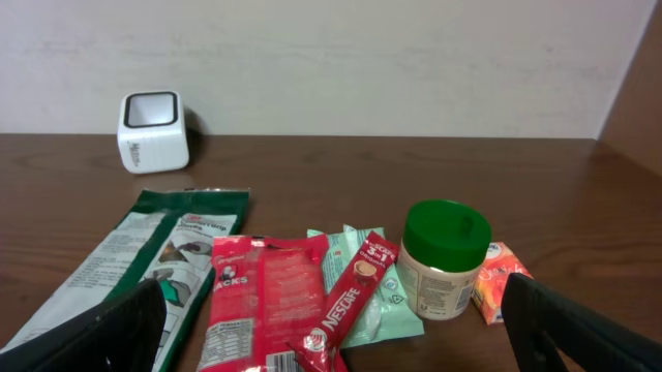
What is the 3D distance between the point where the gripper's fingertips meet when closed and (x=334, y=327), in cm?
16.0

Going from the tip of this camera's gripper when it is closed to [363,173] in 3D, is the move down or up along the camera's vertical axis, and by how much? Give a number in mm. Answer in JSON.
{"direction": "up", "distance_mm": 52}

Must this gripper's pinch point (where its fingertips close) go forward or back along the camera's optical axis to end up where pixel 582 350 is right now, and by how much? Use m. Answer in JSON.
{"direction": "back", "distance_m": 0.030}

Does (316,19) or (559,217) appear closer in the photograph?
(559,217)

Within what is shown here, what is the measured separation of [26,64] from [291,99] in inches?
16.81

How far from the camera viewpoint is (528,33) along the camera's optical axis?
1.752ft

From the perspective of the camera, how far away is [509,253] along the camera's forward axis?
0.326 meters

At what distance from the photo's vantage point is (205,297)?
296 millimetres

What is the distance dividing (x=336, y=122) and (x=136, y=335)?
54.8 centimetres

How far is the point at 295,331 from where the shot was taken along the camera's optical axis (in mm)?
236

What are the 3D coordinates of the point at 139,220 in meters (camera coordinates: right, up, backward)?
(-0.210, -0.040, -0.371)

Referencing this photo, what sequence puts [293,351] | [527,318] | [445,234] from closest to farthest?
[527,318], [293,351], [445,234]

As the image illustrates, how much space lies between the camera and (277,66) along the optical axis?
549 millimetres

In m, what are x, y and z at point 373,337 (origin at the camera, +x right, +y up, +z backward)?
(0.036, -0.118, -0.259)

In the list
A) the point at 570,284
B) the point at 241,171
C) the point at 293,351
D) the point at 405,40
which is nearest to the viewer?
the point at 293,351

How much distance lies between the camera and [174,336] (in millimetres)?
250

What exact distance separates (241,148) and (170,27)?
213 mm

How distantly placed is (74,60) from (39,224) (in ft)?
0.982

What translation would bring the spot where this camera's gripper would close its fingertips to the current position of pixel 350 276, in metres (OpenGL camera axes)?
(0.019, -0.042, -0.186)

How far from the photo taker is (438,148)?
58.3 cm

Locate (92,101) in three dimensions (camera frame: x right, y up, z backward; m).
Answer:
(-0.403, 0.142, -0.569)

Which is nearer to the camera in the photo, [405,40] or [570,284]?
[570,284]

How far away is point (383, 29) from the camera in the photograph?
1.723ft

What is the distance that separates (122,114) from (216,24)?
195mm

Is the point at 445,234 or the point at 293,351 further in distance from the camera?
the point at 445,234

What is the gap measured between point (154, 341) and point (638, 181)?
65.5cm

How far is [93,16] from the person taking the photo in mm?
503
